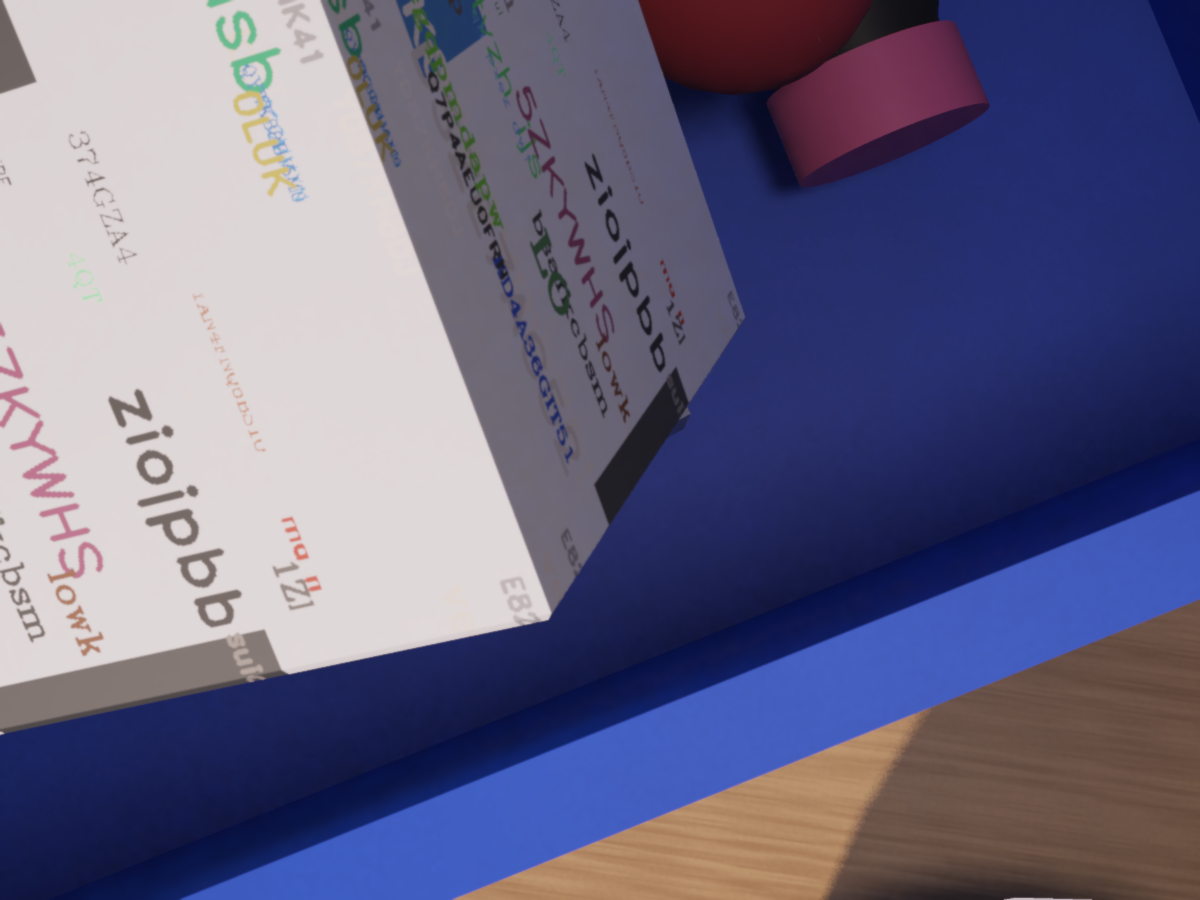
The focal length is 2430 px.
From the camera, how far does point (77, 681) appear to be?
208mm

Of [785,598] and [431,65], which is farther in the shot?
[785,598]

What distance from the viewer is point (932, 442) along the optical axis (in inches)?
15.00

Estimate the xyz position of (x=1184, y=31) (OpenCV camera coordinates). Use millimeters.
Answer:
(90, -64, 374)

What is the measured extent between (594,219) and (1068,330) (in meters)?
0.178

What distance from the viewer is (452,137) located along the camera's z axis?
195 millimetres

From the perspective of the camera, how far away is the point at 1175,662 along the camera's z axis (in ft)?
1.253

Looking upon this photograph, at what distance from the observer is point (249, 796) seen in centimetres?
37.7

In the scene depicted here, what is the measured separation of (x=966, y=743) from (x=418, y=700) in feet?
0.282

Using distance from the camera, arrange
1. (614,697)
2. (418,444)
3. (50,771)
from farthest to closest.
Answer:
(50,771), (614,697), (418,444)

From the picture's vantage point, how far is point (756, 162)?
0.384 meters

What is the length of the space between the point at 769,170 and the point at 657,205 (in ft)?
0.490

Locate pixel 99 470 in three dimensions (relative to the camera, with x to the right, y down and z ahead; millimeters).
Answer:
(-41, 2, 199)

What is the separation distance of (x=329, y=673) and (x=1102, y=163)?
0.145 meters

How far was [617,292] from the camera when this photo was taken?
8.74 inches

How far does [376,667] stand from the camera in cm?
37.9

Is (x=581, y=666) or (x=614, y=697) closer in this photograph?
(x=614, y=697)

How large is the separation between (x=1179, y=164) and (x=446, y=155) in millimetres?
218

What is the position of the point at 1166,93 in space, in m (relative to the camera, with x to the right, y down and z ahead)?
(0.090, -0.056, 0.385)

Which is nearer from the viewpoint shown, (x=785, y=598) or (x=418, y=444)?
(x=418, y=444)

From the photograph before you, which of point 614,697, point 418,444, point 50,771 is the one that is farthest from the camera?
point 50,771

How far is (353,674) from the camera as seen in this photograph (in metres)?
0.379

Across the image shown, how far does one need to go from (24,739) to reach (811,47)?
0.165m
